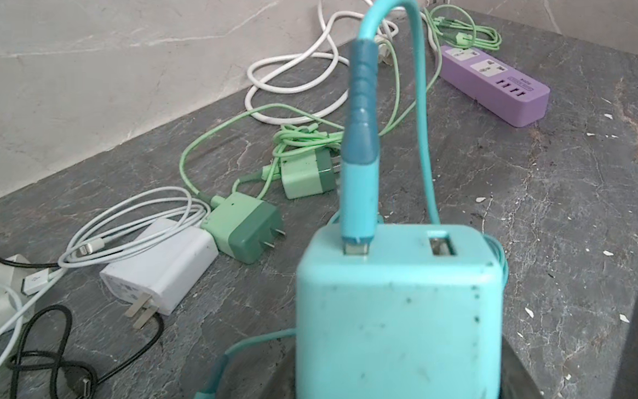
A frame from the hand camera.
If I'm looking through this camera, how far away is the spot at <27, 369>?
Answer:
~28.5 cm
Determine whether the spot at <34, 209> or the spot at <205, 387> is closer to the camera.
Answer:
the spot at <205, 387>
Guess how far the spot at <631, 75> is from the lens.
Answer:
~39.7 cm
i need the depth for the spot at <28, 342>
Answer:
~30.1 cm
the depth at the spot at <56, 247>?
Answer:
~35.9 cm
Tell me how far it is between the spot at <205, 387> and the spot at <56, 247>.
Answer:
~19.1 cm
